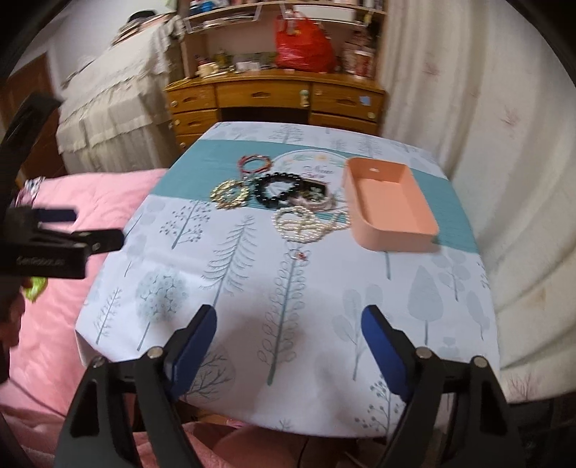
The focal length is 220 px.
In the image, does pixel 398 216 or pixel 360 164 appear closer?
pixel 398 216

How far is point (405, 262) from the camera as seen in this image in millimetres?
289

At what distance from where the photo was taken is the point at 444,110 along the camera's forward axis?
427 millimetres

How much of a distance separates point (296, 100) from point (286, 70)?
0.265 meters

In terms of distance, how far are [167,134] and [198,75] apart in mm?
436

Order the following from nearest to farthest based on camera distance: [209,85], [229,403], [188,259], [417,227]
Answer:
[229,403] → [188,259] → [417,227] → [209,85]

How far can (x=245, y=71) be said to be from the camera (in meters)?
0.919

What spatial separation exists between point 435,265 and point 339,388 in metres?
0.229

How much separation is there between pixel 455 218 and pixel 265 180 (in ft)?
1.260

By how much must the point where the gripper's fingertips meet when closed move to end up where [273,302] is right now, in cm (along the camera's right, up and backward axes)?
(-2.0, -2.8, -12.8)

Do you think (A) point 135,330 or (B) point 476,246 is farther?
(B) point 476,246

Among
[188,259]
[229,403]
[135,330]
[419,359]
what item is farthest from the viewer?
[188,259]

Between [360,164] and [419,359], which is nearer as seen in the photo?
[419,359]

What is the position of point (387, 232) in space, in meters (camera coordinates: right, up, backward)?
(0.127, 0.021, -0.267)

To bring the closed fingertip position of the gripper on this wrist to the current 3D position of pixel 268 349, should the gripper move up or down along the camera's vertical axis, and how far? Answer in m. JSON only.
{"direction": "down", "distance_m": 0.075}

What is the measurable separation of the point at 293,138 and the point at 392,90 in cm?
63.5

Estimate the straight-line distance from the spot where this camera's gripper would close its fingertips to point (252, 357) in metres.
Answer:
0.127

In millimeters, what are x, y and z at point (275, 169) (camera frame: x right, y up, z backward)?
(-27, 154, -414)

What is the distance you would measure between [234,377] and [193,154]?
1.570ft

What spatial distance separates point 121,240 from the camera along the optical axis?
13.9 centimetres

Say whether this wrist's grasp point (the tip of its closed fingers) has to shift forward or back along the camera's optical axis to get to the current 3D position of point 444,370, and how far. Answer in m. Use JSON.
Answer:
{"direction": "back", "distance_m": 0.070}

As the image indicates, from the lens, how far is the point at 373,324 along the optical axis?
10.0 cm

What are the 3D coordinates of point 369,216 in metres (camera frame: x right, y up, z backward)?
(0.130, 0.050, -0.338)

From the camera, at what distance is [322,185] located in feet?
1.148

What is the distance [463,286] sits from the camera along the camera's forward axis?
0.859 feet

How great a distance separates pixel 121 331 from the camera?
0.722 ft

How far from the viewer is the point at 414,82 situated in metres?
0.467
